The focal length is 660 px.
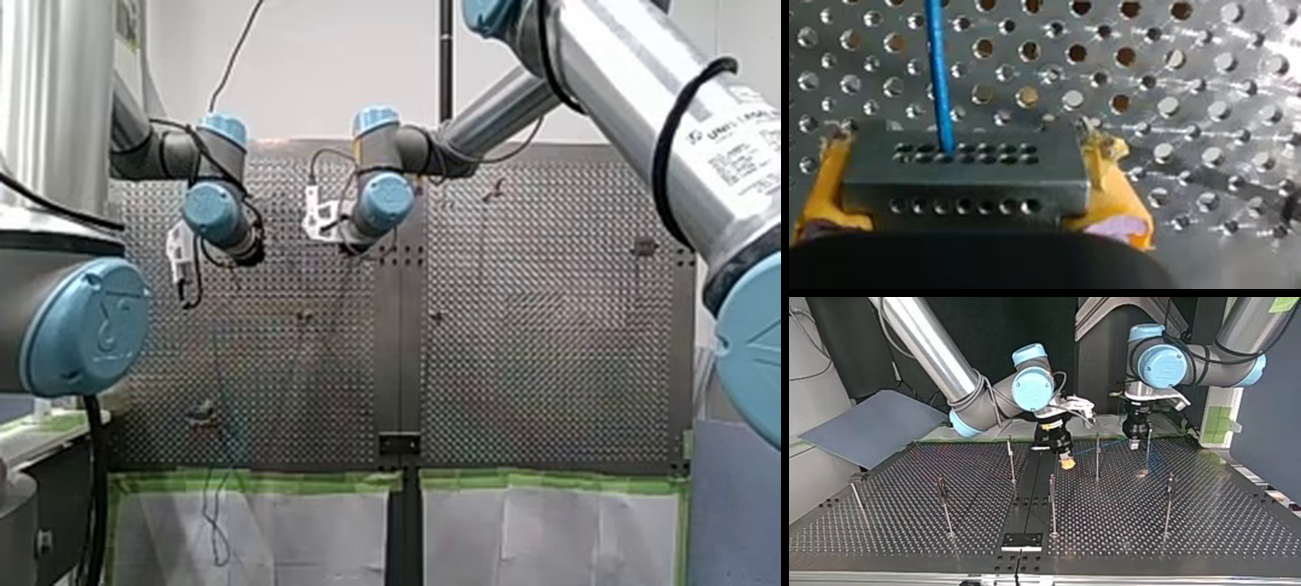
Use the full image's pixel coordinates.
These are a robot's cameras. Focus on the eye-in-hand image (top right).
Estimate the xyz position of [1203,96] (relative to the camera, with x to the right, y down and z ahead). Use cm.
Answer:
(6.8, -2.1, 30.1)

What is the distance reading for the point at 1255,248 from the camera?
314 mm

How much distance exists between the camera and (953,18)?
0.297 metres

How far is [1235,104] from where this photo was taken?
0.987ft

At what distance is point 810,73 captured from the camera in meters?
0.301

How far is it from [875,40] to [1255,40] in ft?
0.540

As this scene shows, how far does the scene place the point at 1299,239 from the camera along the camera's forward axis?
12.29 inches

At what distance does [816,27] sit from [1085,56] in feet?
0.403

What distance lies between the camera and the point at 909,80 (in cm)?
29.9

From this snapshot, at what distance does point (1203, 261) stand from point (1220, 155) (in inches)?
1.99

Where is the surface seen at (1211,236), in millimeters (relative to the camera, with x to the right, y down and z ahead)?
(75, 42, 315)

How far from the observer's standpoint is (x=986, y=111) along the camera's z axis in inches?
12.04

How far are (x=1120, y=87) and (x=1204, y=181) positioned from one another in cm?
5.7

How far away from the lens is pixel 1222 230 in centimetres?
31.4
